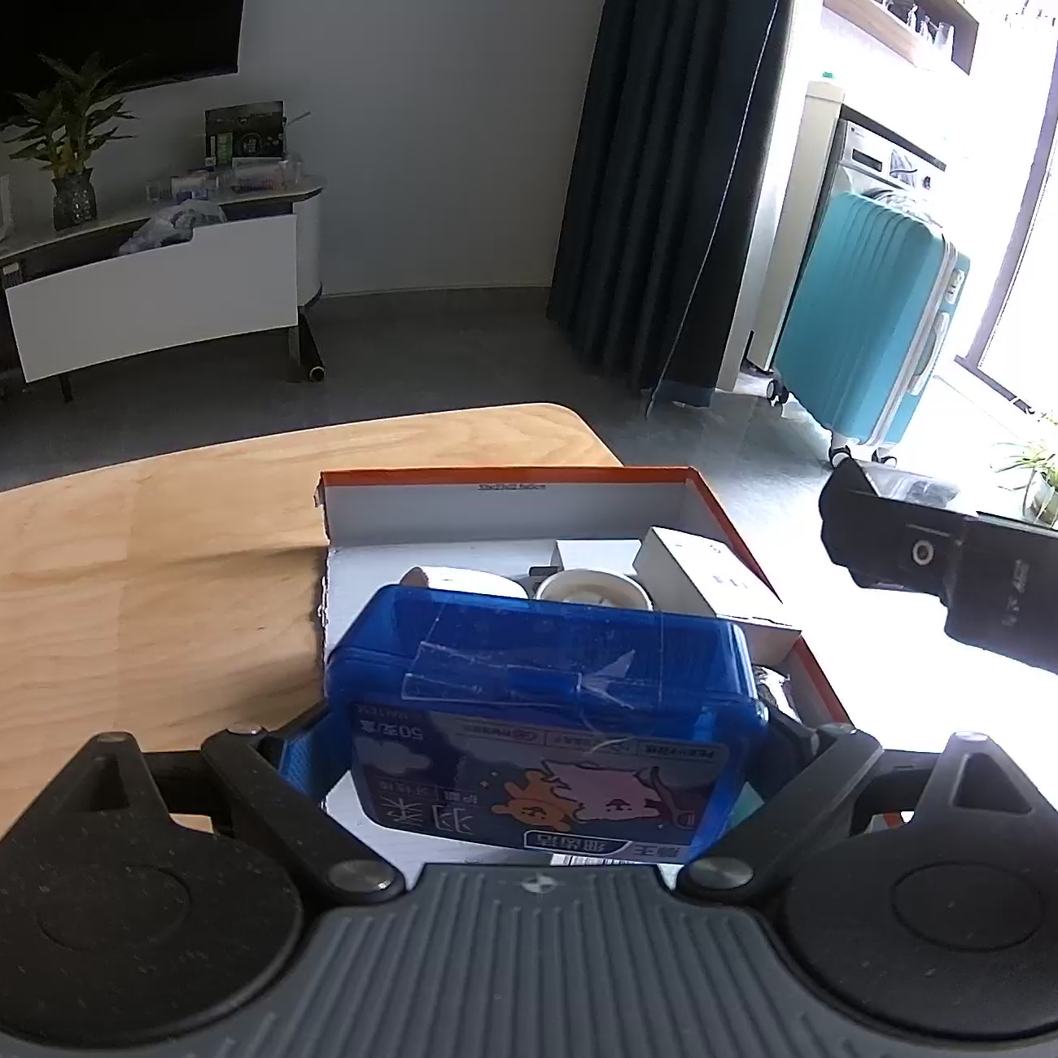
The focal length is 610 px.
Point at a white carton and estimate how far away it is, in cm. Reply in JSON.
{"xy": [710, 579], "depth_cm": 28.2}
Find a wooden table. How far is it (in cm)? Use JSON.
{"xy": [99, 587], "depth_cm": 28.9}
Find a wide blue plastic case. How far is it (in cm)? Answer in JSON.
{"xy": [547, 701], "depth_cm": 10.7}
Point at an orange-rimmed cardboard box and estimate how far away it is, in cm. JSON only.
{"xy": [726, 522], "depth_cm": 34.9}
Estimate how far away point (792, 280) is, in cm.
144.7
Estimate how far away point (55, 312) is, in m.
0.776
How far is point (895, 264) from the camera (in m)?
1.010
